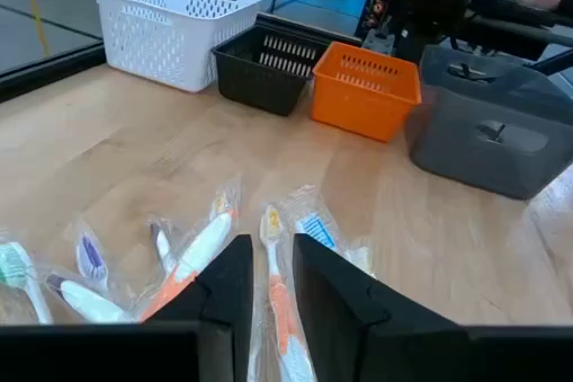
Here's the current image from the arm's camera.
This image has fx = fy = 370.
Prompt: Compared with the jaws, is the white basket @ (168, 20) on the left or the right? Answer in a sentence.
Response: In this image, the white basket @ (168, 20) sits on the gripper's left.

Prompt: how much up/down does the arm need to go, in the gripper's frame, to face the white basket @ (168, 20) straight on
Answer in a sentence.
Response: The up/down offset of the white basket @ (168, 20) from the tool axis, in the tool frame, is 8.4 cm up.

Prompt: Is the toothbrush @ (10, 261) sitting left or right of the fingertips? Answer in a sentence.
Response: Horizontally, the toothbrush @ (10, 261) is offset from the gripper to the left.

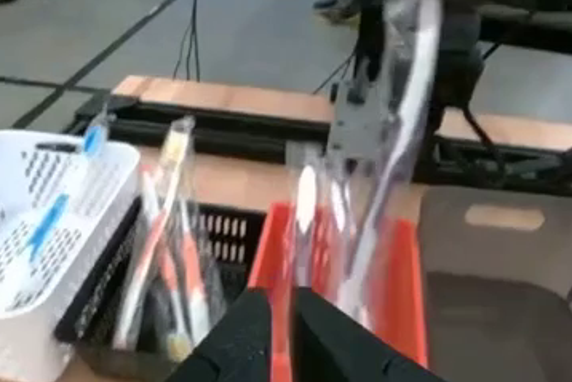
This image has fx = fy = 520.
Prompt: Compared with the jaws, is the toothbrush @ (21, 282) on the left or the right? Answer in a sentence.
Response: In this image, the toothbrush @ (21, 282) sits on the gripper's left.

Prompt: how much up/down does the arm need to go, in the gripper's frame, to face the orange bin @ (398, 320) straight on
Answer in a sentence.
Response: The up/down offset of the orange bin from the tool axis, in the tool frame, is 13.6 cm down.

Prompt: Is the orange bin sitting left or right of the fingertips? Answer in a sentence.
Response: Horizontally, the orange bin is offset from the gripper to the right.

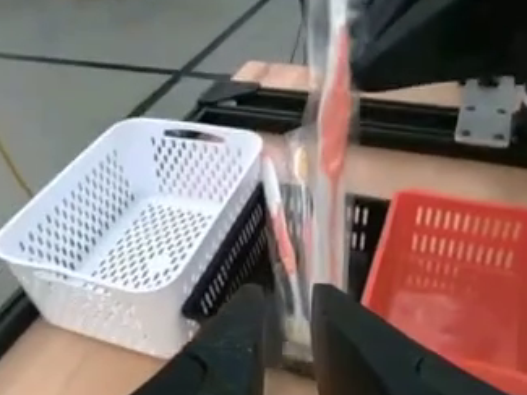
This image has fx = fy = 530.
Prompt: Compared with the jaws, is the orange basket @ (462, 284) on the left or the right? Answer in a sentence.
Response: In this image, the orange basket @ (462, 284) sits on the gripper's right.

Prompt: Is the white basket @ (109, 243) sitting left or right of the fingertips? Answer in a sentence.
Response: Horizontally, the white basket @ (109, 243) is offset from the gripper to the left.

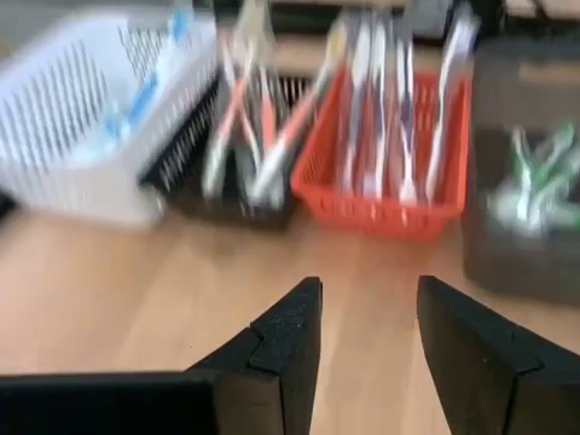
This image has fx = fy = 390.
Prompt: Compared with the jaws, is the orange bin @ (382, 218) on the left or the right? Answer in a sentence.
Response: In this image, the orange bin sits on the gripper's right.

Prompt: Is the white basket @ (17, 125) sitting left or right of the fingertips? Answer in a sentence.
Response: Horizontally, the white basket is offset from the gripper to the left.

